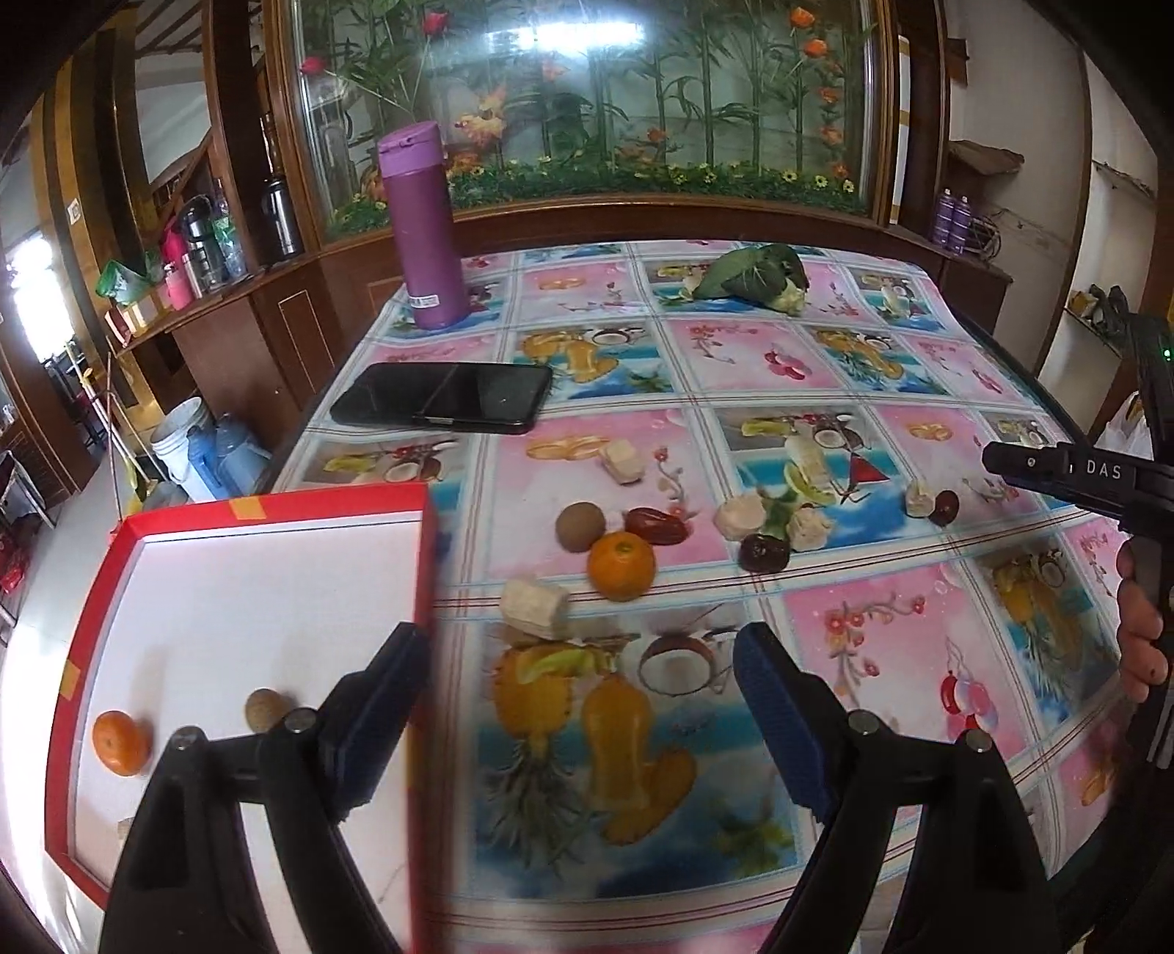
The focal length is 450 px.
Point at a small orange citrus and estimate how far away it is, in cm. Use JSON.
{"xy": [621, 561], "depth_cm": 19.4}
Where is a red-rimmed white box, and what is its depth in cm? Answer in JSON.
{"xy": [210, 604], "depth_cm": 19.4}
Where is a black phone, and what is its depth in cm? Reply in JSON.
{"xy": [454, 395], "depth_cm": 31.5}
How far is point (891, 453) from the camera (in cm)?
26.6
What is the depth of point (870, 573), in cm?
20.5
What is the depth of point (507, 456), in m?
0.28
